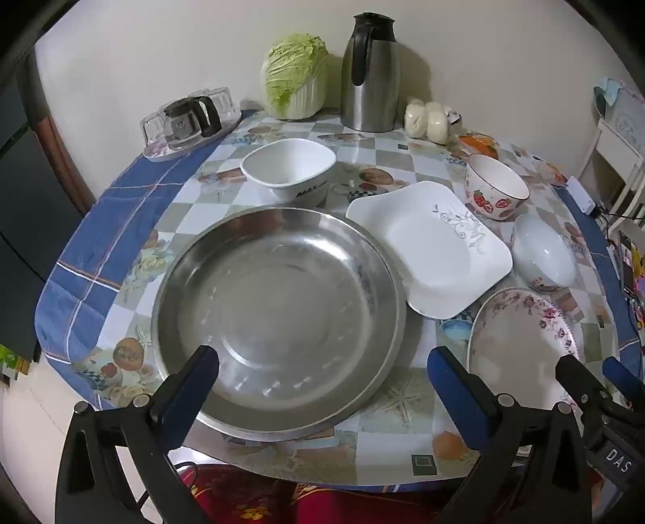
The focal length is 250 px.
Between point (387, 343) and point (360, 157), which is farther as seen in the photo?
point (360, 157)

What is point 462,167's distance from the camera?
1.247 feet

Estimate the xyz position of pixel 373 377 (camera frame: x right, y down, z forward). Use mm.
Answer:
(38, 73, 167)

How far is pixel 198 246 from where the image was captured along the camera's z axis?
9.55 inches

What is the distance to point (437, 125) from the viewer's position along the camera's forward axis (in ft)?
1.267

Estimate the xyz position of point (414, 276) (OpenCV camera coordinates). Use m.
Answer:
(0.096, -0.001, 0.243)

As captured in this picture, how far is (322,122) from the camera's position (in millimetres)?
476

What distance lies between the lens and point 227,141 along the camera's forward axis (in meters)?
0.433

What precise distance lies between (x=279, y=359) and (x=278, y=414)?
0.164 feet

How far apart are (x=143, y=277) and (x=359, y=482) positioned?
322 millimetres

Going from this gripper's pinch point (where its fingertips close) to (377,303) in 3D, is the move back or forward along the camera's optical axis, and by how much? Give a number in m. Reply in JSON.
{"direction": "forward", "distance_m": 0.090}

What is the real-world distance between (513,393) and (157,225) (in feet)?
1.613

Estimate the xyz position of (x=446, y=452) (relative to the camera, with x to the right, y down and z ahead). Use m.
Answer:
(0.105, 0.147, 0.150)

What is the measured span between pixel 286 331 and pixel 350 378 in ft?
0.235

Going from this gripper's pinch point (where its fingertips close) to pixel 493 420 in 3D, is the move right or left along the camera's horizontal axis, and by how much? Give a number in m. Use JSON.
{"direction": "right", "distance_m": 0.053}

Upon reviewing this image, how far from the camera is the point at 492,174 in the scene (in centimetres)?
31.4

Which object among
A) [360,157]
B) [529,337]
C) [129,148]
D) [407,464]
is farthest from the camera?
[129,148]

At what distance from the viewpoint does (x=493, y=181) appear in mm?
320

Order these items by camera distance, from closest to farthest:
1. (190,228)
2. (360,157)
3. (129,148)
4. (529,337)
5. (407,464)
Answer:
(407,464)
(529,337)
(190,228)
(360,157)
(129,148)

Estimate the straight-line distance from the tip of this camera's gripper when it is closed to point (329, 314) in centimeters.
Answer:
9.9

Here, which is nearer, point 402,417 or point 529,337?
point 402,417

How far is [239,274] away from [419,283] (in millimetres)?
189

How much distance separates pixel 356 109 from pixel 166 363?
1.723 ft

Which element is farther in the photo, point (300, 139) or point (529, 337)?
point (300, 139)

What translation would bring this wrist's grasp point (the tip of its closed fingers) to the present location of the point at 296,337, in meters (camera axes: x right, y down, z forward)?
(-0.022, 0.019, 0.087)

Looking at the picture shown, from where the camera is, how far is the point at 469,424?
0.063 metres

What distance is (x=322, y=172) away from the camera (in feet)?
0.832
